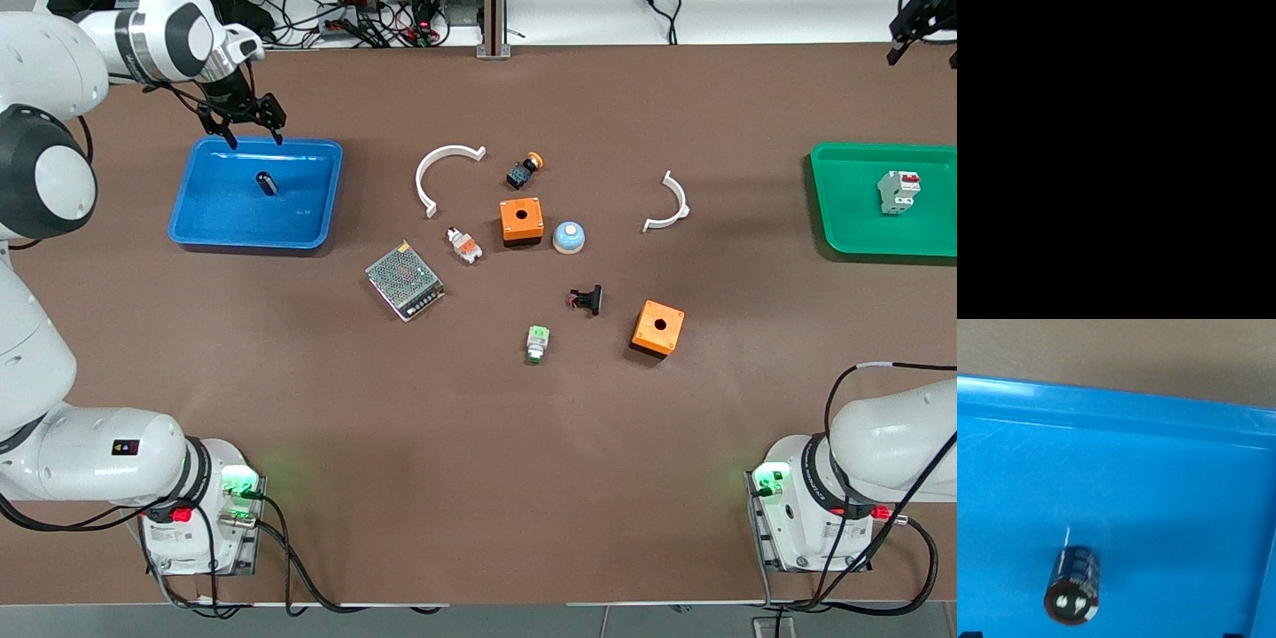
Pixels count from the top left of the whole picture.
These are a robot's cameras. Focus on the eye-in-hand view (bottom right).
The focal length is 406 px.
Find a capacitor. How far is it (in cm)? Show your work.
Position in the image: (1073, 586)
Endpoints: (1047, 584), (1099, 584)
Span in pixels = 1099 − 1047 = 52 px
Physical span ≈ 2.9 cm
Depth = focal length × physical span ÷ span in pixels = 406 × 2.9 ÷ 52 = 22.6 cm
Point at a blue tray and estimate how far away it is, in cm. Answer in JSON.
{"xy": [1187, 511], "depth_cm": 26.1}
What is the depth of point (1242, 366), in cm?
23.7
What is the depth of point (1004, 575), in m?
0.267
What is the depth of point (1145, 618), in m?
0.282
